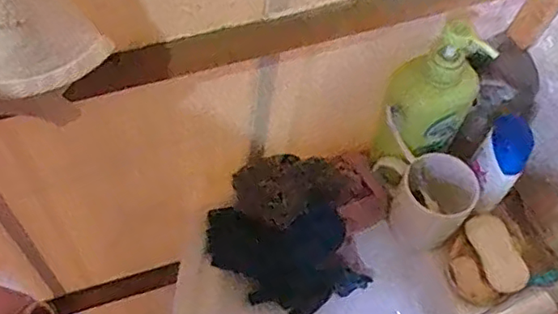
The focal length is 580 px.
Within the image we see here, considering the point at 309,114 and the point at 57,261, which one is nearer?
the point at 309,114

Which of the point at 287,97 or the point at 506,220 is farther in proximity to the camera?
the point at 506,220

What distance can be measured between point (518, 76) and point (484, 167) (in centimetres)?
11.5

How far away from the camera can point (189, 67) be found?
1.648 feet

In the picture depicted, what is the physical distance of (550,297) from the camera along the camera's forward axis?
0.51 meters

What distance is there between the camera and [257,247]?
2.356 ft

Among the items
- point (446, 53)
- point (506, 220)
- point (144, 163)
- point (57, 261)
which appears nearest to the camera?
point (446, 53)

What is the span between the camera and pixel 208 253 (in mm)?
709

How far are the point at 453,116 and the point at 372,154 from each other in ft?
0.40

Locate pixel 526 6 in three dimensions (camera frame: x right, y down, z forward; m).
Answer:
(0.263, -0.161, 0.649)

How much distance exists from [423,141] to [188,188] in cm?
29.6

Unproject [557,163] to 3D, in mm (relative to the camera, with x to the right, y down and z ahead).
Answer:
(311, 8, 681)

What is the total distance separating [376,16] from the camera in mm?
537

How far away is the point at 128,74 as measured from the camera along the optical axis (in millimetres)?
484

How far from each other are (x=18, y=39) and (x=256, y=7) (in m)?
0.23

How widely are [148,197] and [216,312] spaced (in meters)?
0.17

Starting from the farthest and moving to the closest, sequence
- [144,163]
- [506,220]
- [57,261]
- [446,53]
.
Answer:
1. [57,261]
2. [506,220]
3. [144,163]
4. [446,53]

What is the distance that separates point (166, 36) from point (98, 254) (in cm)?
44.5

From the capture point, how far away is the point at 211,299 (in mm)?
730

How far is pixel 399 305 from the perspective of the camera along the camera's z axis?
0.74 meters

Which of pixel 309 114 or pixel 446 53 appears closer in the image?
pixel 446 53

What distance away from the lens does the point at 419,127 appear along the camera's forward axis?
663 mm

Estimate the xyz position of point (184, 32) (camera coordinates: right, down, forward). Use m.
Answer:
(-0.081, -0.106, 0.494)
